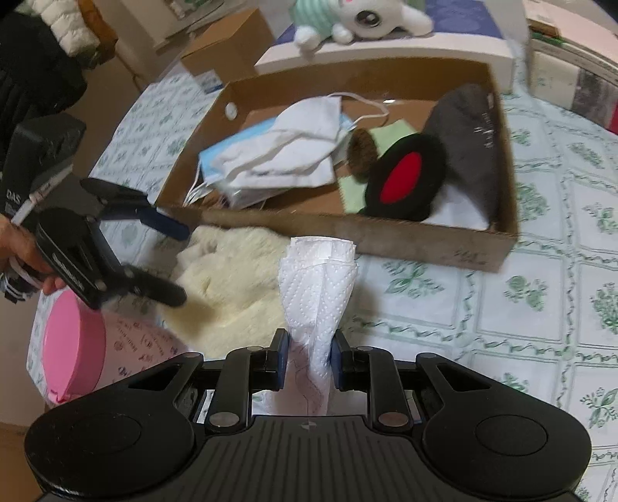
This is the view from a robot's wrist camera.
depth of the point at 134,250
~0.361 meters
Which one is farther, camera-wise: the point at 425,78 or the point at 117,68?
The point at 117,68
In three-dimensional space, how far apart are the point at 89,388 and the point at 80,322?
~0.056 meters
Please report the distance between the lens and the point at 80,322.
~0.160 meters
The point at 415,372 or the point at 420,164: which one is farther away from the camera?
The point at 420,164
